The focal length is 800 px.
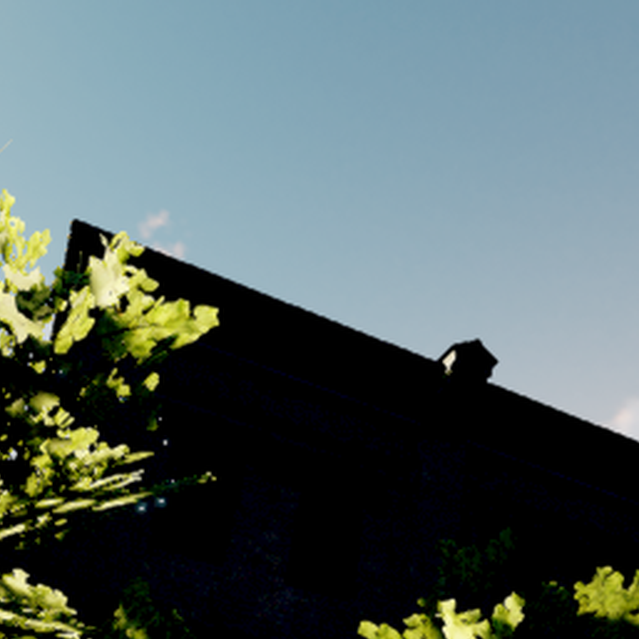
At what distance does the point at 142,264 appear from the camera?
438 inches

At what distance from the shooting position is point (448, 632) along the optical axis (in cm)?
625

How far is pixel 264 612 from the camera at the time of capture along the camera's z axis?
9.62 meters

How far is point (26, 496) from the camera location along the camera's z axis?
679 centimetres

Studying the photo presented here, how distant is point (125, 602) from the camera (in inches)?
259

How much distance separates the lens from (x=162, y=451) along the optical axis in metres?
10.3

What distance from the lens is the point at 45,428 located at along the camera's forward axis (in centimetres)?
593

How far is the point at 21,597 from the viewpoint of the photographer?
7.48 metres

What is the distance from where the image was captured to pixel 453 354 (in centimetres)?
1197

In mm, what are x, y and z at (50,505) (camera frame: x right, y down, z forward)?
(-2145, 1558, 6314)
